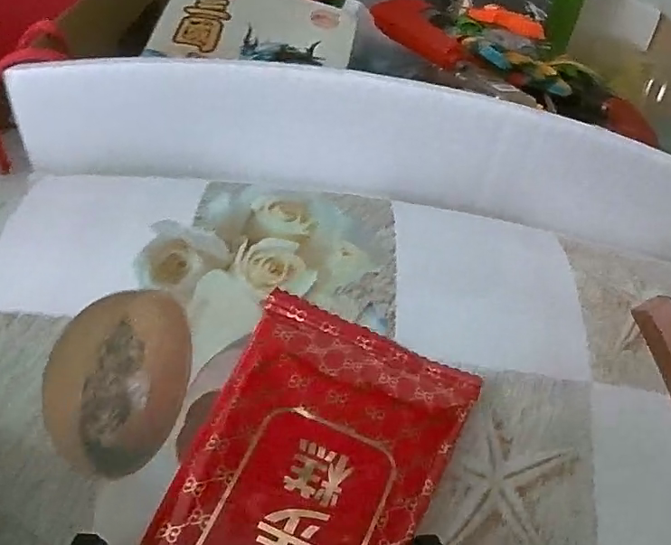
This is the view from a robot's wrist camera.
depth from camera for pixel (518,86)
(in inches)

12.5

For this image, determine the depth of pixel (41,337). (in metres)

0.133

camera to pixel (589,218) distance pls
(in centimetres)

20.2

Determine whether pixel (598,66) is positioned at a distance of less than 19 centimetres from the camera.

no

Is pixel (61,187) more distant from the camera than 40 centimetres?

no

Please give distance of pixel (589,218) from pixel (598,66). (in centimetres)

32.0

